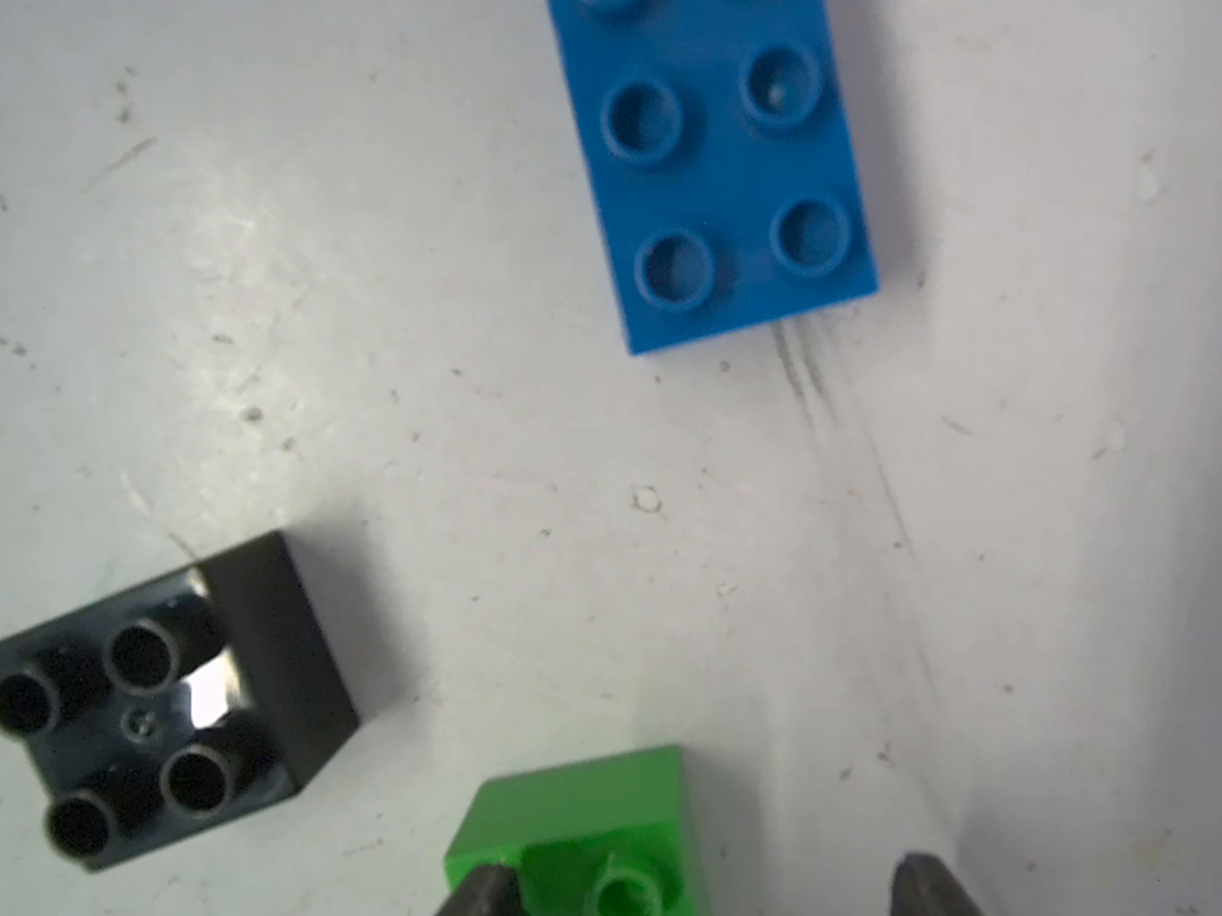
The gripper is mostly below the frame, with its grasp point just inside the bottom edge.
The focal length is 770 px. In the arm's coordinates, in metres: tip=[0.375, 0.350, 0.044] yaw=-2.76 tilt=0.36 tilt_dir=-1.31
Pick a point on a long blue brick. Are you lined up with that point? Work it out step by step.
Long blue brick: at (708, 74)
Where the gripper would land: (700, 877)
Error right in the picture: about -0.001 m
Error up in the picture: about 0.095 m
Picture right, in the arm's axes = (cos(yaw), sin(yaw)) = (cos(-2.76), sin(-2.76)) = (-0.928, -0.372)
Picture up, in the arm's axes = (-sin(yaw), cos(yaw)) = (0.372, -0.928)
Move = error right * picture right + error up * picture up = -0.001 * (-0.928, -0.372) + 0.095 * (0.372, -0.928) = (0.036, -0.088) m
Goal = tip + move = (0.375, 0.350) + (0.036, -0.088) = (0.411, 0.262) m
Distance to move = sqrt(0.036^2 + (-0.088)^2) = 0.095 m
Lined up (within 0.02 m)? 0.095 >= 0.02, so no
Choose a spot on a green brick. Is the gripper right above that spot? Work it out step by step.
Green brick: at (590, 815)
Where the gripper would land: (700, 877)
Error right in the picture: about -0.015 m
Error up in the picture: about 0.006 m
Picture right, in the arm's axes = (cos(yaw), sin(yaw)) = (cos(-2.76), sin(-2.76)) = (-0.928, -0.372)
Picture up, in the arm's axes = (-sin(yaw), cos(yaw)) = (0.372, -0.928)
Move = error right * picture right + error up * picture up = -0.015 * (-0.928, -0.372) + 0.006 * (0.372, -0.928) = (0.016, 0.000) m
Goal = tip + move = (0.375, 0.350) + (0.016, 0.000) = (0.391, 0.350) m
Distance to move = sqrt(0.016^2 + 0.000^2) = 0.016 m
Lined up (within 0.02 m)? 0.016 < 0.02, so yes
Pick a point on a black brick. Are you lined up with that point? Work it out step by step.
Black brick: at (164, 702)
Where the gripper would land: (700, 877)
Error right in the picture: about -0.070 m
Error up in the picture: about 0.022 m
Picture right, in the arm's axes = (cos(yaw), sin(yaw)) = (cos(-2.76), sin(-2.76)) = (-0.928, -0.372)
Picture up, in the arm's axes = (-sin(yaw), cos(yaw)) = (0.372, -0.928)
Move = error right * picture right + error up * picture up = -0.070 * (-0.928, -0.372) + 0.022 * (0.372, -0.928) = (0.073, 0.006) m
Goal = tip + move = (0.375, 0.350) + (0.073, 0.006) = (0.448, 0.356) m
Distance to move = sqrt(0.073^2 + 0.006^2) = 0.073 m
Lined up (within 0.02 m)? 0.073 >= 0.02, so no
